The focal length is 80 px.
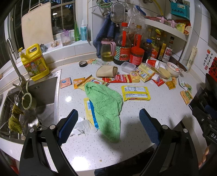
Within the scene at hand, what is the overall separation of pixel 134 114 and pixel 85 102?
18.4 centimetres

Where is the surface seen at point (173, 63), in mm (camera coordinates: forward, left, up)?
(488, -503, 198)

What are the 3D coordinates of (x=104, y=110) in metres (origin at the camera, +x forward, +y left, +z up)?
(0.264, 0.014, -0.073)

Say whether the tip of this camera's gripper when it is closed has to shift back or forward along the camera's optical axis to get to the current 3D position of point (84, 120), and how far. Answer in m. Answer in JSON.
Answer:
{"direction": "forward", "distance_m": 0.110}

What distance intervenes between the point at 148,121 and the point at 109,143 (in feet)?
0.612

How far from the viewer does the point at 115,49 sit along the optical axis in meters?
0.433

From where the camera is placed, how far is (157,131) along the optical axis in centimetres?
6.3

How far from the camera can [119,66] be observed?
488 millimetres

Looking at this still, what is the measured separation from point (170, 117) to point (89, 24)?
644 mm

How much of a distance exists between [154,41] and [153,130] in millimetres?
614

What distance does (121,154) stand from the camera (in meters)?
0.186

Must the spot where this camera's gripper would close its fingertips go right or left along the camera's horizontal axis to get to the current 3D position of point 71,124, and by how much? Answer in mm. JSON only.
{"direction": "left", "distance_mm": 44}

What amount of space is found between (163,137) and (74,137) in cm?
25.2

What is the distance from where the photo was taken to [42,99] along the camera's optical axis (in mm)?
475

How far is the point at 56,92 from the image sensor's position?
0.335m

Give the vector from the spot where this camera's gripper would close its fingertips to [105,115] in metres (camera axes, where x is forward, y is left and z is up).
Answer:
(0.129, 0.010, -0.053)

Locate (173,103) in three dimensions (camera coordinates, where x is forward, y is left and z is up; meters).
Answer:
(0.309, -0.312, -0.074)

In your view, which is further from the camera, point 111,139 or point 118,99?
point 118,99

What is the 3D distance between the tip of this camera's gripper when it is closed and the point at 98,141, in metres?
0.155

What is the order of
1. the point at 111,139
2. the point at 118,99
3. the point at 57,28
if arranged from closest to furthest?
the point at 111,139 → the point at 118,99 → the point at 57,28

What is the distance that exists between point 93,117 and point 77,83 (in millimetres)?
184

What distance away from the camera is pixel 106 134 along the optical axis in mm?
221

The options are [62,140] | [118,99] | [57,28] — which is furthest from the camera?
[57,28]

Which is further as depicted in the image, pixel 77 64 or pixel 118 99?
pixel 77 64

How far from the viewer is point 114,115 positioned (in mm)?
259

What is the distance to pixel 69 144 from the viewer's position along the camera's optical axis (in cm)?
19.7

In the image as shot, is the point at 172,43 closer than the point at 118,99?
No
